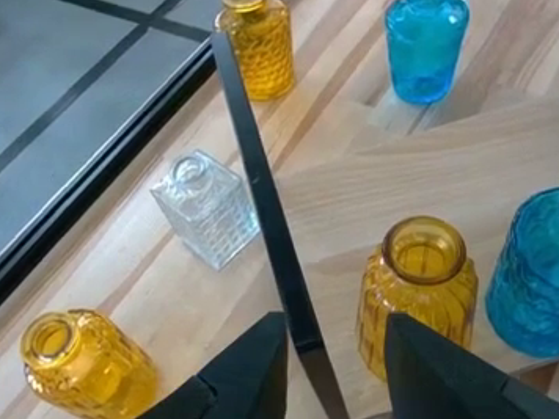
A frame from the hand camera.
Holding the gripper still, which way must the small amber vase at column 421, row 280 be shifted, right or left as the camera sees it, to end up at the gripper? -> left
In the horizontal range covered by the small amber vase at column 421, row 280 and the yellow vase at column 253, row 18, is the small amber vase at column 421, row 280 at the right or left end? -> right
